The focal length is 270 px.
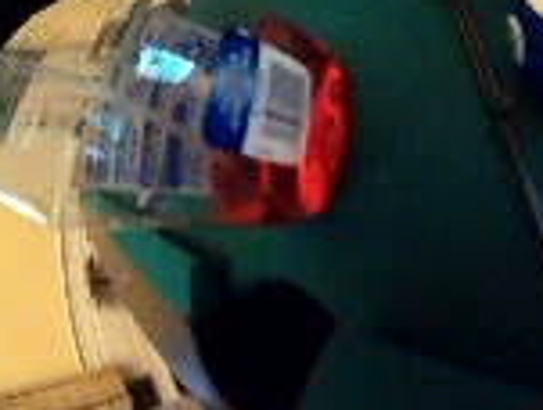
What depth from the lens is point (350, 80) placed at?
0.15 metres

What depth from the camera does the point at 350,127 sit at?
152mm

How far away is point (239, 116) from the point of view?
0.293 feet

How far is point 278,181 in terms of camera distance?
4.32 inches

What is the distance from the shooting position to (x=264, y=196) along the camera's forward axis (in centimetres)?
10.9

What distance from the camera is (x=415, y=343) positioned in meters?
0.12
